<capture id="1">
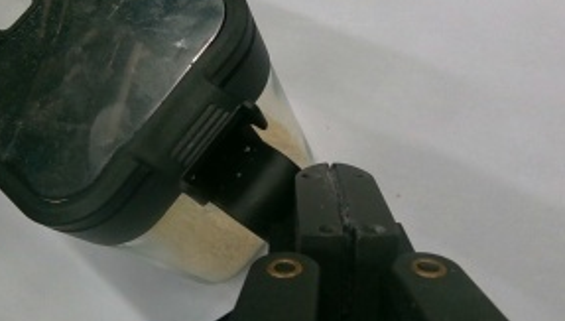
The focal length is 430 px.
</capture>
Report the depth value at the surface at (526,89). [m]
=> 0.167 m
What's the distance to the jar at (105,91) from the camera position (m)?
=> 0.103 m
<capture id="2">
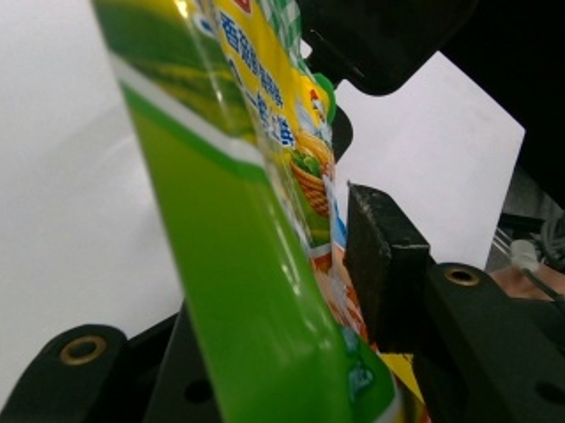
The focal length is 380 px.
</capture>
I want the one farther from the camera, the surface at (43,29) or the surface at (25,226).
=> The surface at (43,29)
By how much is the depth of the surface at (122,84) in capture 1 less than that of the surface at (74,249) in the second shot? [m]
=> 0.101 m
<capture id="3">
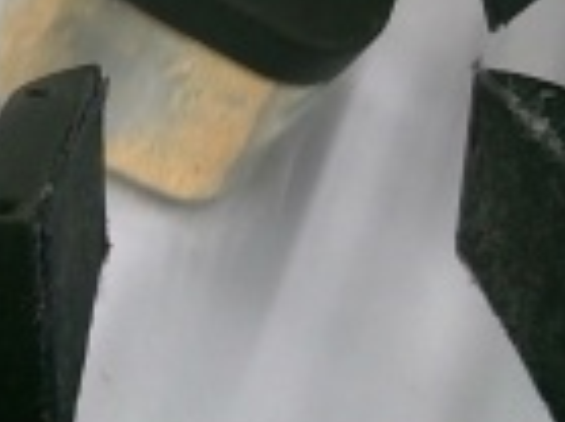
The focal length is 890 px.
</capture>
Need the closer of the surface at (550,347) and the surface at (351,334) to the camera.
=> The surface at (550,347)
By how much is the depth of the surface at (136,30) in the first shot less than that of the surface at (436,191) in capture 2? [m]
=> 0.232 m
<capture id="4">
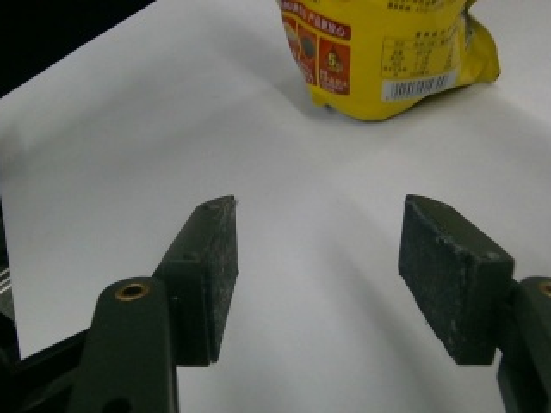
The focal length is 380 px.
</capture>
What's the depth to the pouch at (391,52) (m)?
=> 0.149 m
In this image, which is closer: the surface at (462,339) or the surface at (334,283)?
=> The surface at (462,339)
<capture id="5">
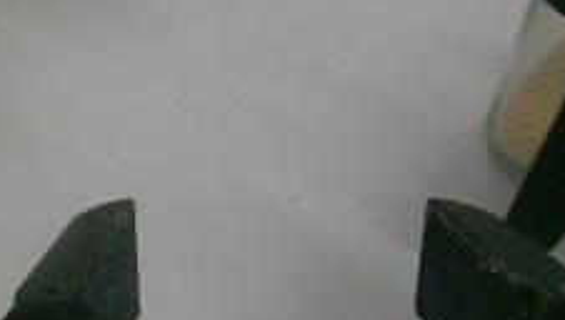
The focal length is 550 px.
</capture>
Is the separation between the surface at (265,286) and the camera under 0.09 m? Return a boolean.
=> False
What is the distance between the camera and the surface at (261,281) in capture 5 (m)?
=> 0.183 m
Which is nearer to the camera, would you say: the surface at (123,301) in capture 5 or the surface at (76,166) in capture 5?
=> The surface at (123,301) in capture 5
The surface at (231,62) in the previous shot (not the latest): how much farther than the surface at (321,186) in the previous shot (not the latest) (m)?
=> 0.083 m
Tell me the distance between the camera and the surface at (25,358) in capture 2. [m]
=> 0.177 m
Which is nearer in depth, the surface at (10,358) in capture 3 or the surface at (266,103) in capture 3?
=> The surface at (10,358) in capture 3
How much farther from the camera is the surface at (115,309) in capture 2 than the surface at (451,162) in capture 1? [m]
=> 0.038 m
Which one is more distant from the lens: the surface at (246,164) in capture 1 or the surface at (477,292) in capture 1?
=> The surface at (246,164) in capture 1
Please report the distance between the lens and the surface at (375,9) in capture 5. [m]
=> 0.258 m
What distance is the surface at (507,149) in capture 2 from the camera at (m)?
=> 0.408 m
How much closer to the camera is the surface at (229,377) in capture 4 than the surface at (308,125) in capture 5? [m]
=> 0.076 m
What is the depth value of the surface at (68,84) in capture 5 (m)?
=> 0.250 m
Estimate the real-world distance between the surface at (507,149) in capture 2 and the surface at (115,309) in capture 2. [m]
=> 0.405 m
